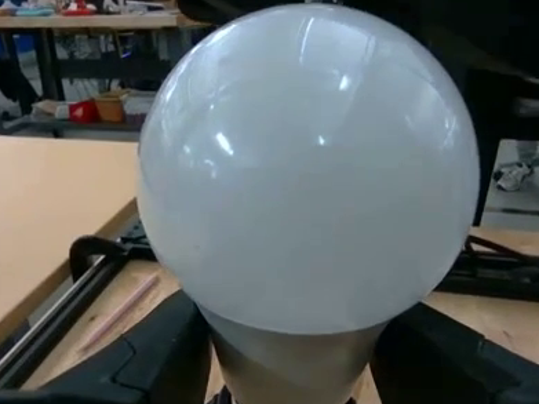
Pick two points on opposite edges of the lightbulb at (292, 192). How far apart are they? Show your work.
Physical span ≈ 5.6 cm
Endpoints: (201, 308), (413, 40)
Span in pixels = √((413 − 201)² + (308 − 40)²) = 342 px
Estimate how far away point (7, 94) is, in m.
2.65
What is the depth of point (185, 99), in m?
0.07
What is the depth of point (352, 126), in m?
0.06
